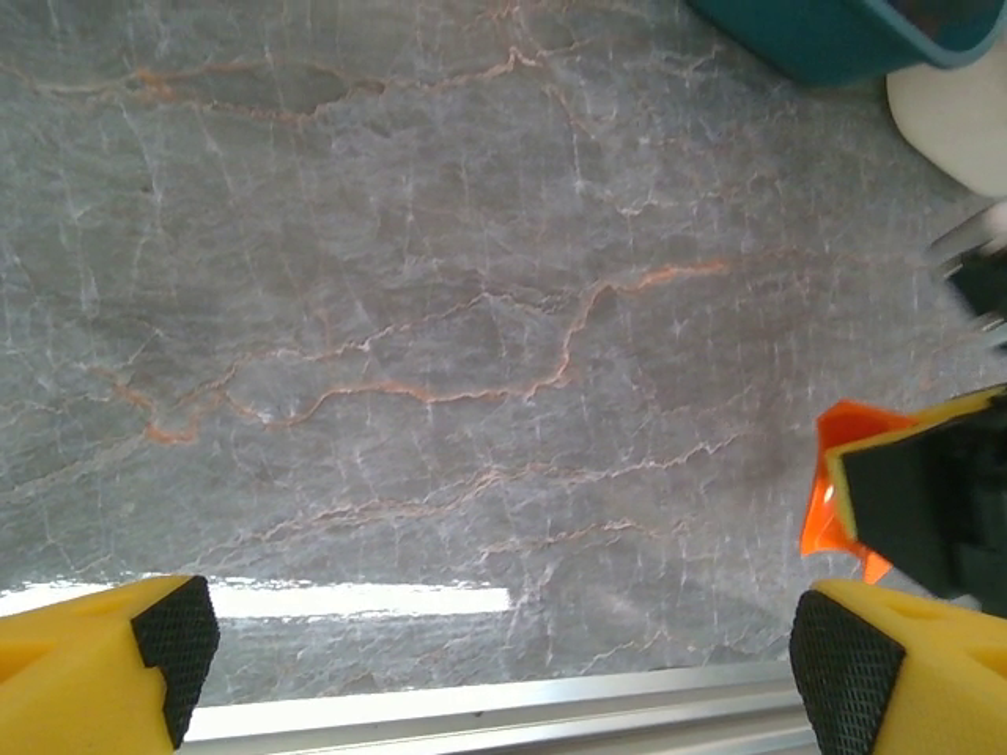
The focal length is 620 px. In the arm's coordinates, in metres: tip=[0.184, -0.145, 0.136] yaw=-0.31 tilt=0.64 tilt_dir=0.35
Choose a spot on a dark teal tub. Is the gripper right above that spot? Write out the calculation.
Dark teal tub: at (826, 43)
Going straight down, the gripper lands at: (311, 459)
Error right in the image ≈ 0.205 m
Error up in the image ≈ 0.157 m
Image right, in the arm's axes = (cos(yaw), sin(yaw)) = (cos(-0.31), sin(-0.31)) = (0.952, -0.305)
Image up, in the arm's axes = (-sin(yaw), cos(yaw)) = (0.305, 0.952)
Move = error right * image right + error up * image up = 0.205 * (0.952, -0.305) + 0.157 * (0.305, 0.952) = (0.243, 0.087) m
Target = tip + move = (0.184, -0.145) + (0.243, 0.087) = (0.427, -0.058) m
Distance to move = sqrt(0.243^2 + 0.087^2) = 0.258 m
Lined up (within 0.02 m)? 0.258 >= 0.02, so no
